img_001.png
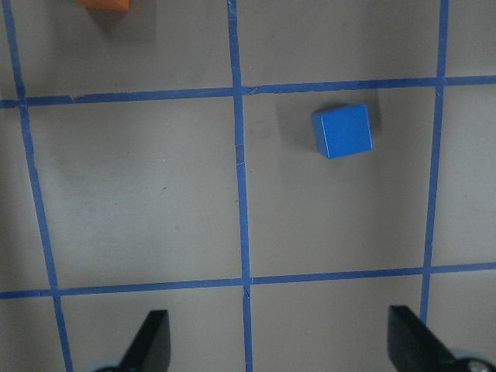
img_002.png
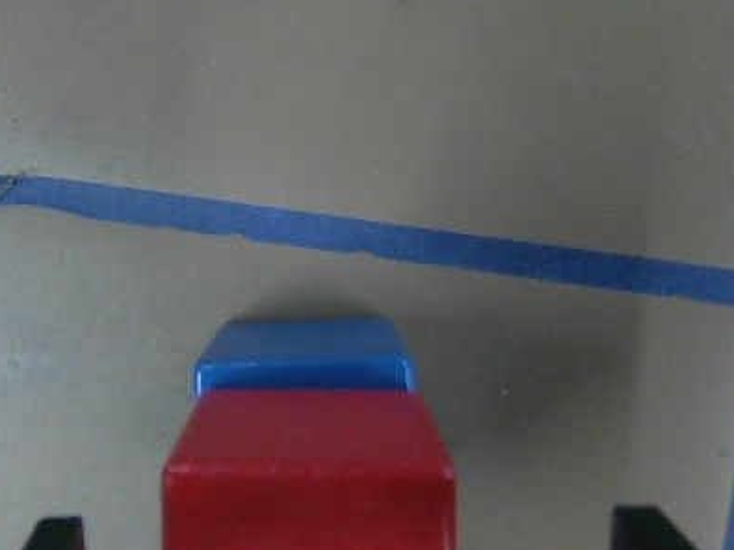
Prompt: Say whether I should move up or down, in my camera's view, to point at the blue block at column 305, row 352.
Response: Up.

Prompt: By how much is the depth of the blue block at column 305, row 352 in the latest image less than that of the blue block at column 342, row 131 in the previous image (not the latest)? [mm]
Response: 177 mm.

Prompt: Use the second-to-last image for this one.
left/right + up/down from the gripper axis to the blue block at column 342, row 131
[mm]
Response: 86 mm to the right, then 90 mm up.

